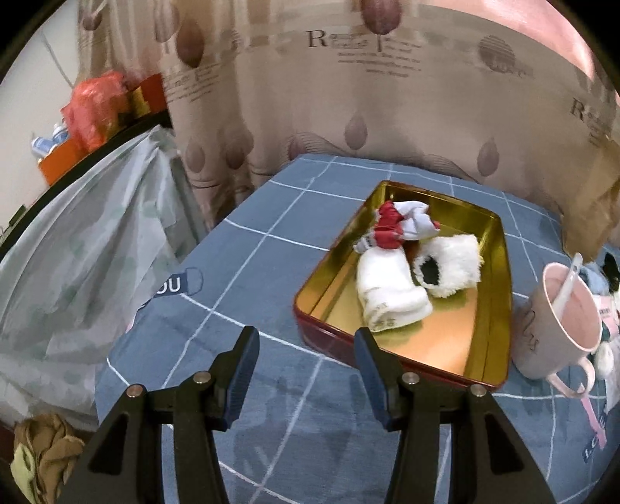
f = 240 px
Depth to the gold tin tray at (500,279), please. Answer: approximately 0.185 meters
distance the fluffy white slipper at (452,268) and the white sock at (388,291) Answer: approximately 0.078 meters
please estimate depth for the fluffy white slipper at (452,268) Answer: approximately 0.201 meters
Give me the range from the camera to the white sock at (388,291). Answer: approximately 0.191 meters
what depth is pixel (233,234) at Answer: approximately 0.313 meters
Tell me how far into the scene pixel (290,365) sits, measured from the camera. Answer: approximately 0.190 meters
